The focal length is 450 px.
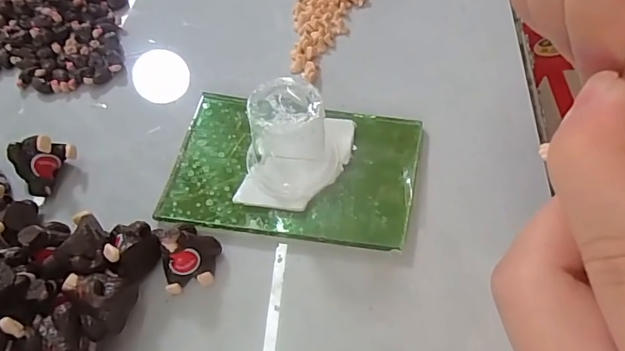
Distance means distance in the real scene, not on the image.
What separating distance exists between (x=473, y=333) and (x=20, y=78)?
9.49 inches

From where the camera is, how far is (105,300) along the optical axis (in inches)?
5.80

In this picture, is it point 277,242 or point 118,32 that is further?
point 118,32

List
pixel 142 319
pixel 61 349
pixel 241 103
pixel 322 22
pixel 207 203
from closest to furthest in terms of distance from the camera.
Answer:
pixel 61 349
pixel 142 319
pixel 207 203
pixel 241 103
pixel 322 22

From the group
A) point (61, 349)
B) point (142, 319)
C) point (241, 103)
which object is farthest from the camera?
point (241, 103)

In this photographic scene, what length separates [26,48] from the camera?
0.238 meters

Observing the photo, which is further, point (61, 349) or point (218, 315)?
point (218, 315)

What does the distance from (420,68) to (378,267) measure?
0.114 metres

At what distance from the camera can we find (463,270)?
0.558ft

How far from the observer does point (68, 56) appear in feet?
0.768

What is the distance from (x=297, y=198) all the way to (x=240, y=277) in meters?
0.038

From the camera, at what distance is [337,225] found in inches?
7.04

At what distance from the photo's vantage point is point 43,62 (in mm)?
233

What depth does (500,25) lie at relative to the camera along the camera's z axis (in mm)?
244

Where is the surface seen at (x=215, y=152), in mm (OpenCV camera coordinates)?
(-43, -10, 201)

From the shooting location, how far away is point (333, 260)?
177 millimetres

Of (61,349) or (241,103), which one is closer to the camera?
(61,349)

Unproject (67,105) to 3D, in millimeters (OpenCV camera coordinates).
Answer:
(-122, -35, 224)

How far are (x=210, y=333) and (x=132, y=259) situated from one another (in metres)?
0.039

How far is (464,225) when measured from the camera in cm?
17.9

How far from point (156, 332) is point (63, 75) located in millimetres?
143

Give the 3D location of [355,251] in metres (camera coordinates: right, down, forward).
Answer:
(0.017, 0.030, 0.178)
